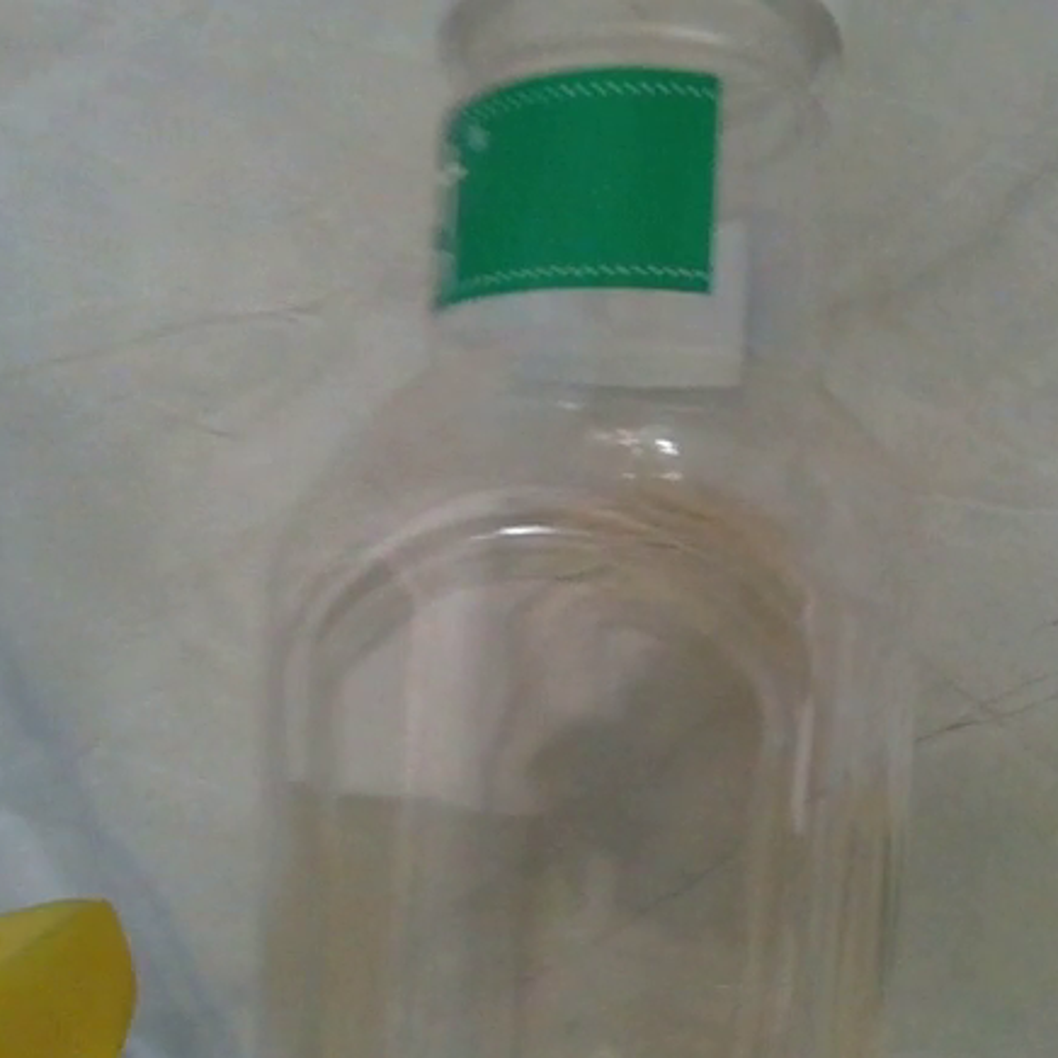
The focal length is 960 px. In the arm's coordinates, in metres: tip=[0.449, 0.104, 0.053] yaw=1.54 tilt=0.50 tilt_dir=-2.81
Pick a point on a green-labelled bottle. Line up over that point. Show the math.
Green-labelled bottle: pixel (576, 731)
Where the gripper would land: (653, 847)
Offset right in the image ≈ -0.009 m
Offset up in the image ≈ 0.016 m
Image right, in the arm's axes = (cos(yaw), sin(yaw)) = (cos(1.54), sin(1.54)) = (0.031, 1.000)
Image up, in the arm's axes = (-sin(yaw), cos(yaw)) = (-1.000, 0.031)
Move = offset right * image right + offset up * image up = -0.009 * (0.031, 1.000) + 0.016 * (-1.000, 0.031) = (-0.016, -0.009) m
New position = tip + move = (0.449, 0.104) + (-0.016, -0.009) = (0.433, 0.095) m
Distance to move = sqrt((-0.016)^2 + (-0.009)^2) = 0.018 m
Lined up before the move (within 0.02 m)? 0.018 < 0.02, so yes
